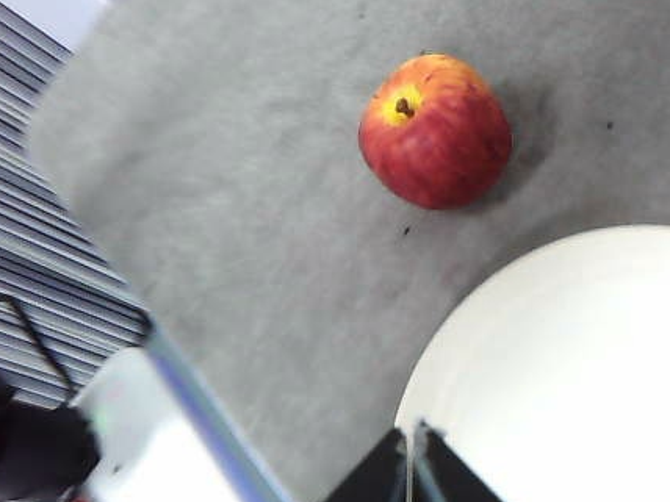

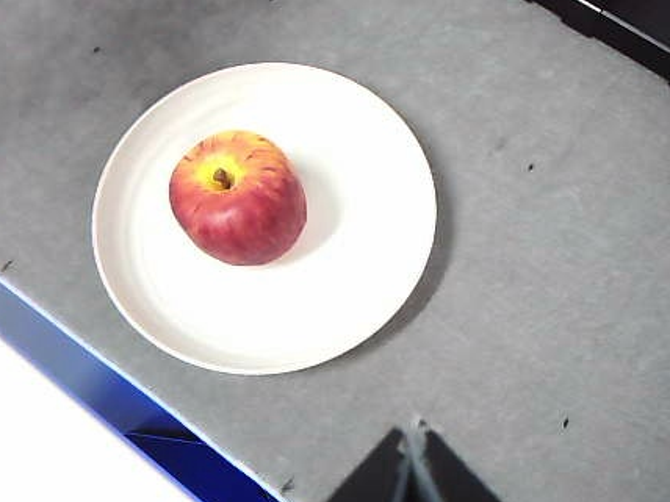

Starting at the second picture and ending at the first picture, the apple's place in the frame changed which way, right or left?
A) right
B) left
A)
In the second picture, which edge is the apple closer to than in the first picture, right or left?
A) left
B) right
A)
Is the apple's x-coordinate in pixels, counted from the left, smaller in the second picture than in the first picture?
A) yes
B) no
A)
